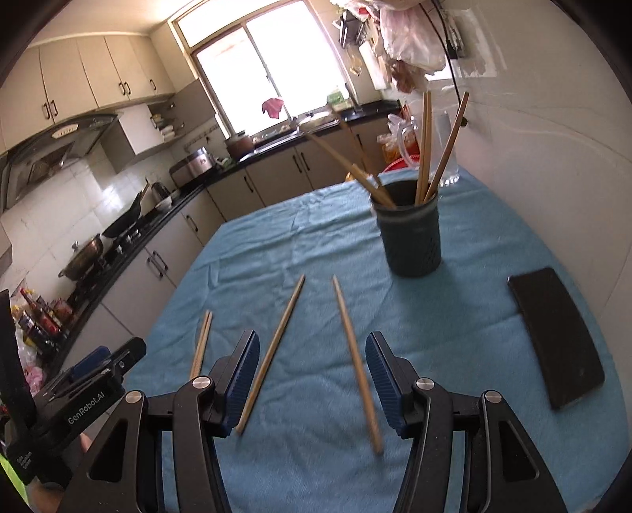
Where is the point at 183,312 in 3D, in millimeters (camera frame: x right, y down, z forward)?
(-250, 77, 422)

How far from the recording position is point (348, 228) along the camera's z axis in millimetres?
429

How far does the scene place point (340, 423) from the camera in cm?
18.5

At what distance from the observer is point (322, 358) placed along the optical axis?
247mm

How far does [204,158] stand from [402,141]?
1.591 meters

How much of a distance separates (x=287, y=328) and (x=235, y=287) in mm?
166

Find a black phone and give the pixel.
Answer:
[556,335]

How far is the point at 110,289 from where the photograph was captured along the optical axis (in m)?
0.794

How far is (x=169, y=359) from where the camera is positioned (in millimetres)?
330

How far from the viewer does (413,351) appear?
0.700ft

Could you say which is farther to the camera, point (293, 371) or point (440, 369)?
point (293, 371)

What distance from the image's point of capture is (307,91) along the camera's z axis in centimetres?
158.7

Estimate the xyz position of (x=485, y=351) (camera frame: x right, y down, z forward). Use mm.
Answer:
(162, 73, 176)

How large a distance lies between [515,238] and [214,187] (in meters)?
1.764

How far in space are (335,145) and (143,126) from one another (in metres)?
1.467

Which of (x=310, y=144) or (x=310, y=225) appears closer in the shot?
(x=310, y=225)

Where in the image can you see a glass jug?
(446,135)

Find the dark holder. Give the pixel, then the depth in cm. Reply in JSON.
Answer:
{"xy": [410, 240], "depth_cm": 24.9}

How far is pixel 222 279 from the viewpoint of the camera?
45.7 centimetres

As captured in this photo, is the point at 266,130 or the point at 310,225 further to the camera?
the point at 266,130
